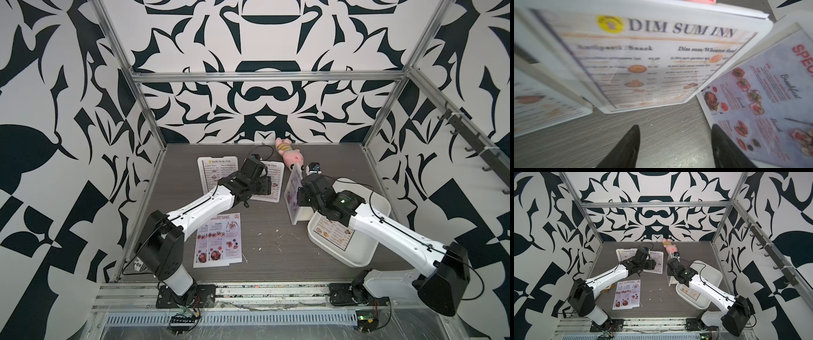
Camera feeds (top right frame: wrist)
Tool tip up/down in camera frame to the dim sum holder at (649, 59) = up
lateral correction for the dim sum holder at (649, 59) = left
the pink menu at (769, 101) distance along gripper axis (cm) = 5.4
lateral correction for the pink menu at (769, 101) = right
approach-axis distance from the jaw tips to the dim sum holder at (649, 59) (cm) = 2.9
